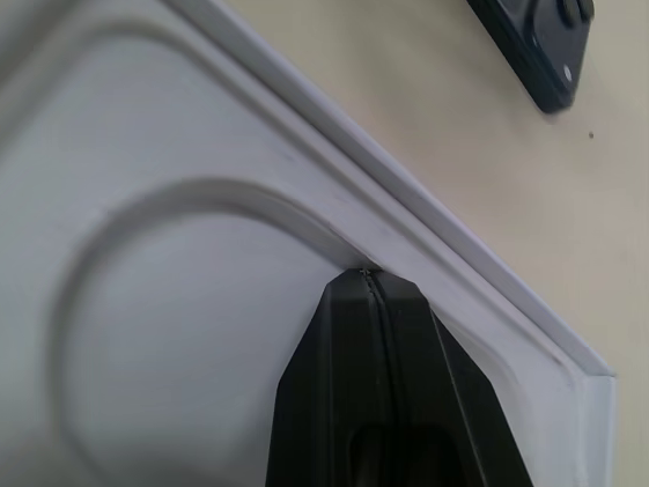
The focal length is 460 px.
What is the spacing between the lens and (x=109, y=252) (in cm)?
7.5

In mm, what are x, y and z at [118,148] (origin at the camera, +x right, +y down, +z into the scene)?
(-35, -16, 77)

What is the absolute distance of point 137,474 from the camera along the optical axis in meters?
0.072

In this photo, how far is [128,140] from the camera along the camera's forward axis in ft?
0.254

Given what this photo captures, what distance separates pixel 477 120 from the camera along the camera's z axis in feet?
0.554

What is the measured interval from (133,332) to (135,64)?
0.152ft

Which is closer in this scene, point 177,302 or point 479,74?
point 177,302

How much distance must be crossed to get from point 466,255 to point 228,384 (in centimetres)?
6.8

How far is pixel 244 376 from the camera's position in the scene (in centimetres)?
8.4

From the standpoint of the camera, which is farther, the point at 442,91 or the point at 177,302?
the point at 442,91

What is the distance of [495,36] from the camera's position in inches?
7.26

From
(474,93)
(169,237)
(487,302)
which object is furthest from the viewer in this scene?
(474,93)

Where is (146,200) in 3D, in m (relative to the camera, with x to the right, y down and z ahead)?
(-0.030, -0.007, 0.078)

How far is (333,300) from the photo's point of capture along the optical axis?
0.244 ft

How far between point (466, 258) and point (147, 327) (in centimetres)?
7.9

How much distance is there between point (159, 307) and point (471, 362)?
5.2 cm

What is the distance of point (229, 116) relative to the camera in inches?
3.43

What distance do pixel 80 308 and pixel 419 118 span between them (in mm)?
103

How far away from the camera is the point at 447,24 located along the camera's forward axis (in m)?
0.170

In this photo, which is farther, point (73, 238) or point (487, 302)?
point (487, 302)

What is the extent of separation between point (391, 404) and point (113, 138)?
61 millimetres

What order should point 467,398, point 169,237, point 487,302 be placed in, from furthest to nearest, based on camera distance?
point 487,302, point 169,237, point 467,398

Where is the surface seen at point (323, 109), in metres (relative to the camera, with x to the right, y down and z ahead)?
(0.000, -0.027, 0.094)
